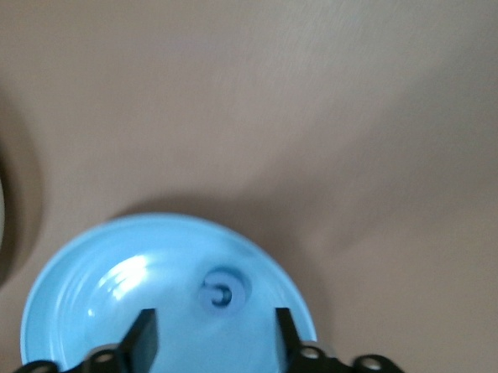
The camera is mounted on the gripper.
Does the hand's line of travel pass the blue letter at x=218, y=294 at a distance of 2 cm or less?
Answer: yes
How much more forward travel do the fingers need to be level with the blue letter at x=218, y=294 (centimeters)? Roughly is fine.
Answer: ~5 cm
